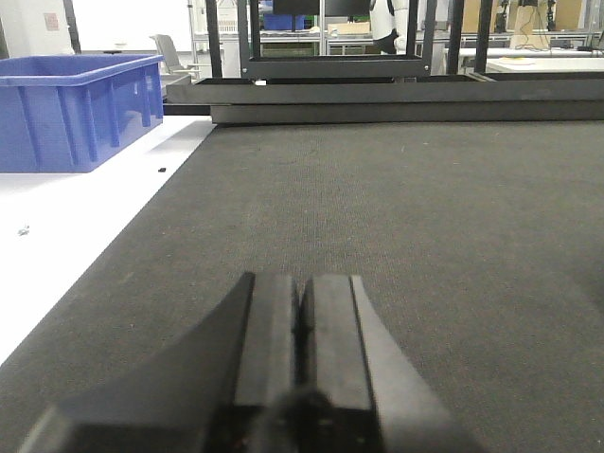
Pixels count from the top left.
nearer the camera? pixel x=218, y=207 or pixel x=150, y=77 Pixel x=218, y=207.
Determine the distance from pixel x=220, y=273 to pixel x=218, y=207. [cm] Roughly 17.0 centimeters.
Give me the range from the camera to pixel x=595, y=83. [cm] Roughly 99.4 centimeters.
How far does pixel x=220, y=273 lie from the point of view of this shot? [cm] Roughly 43.0 centimeters.
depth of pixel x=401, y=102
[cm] Roughly 96.5 centimeters.
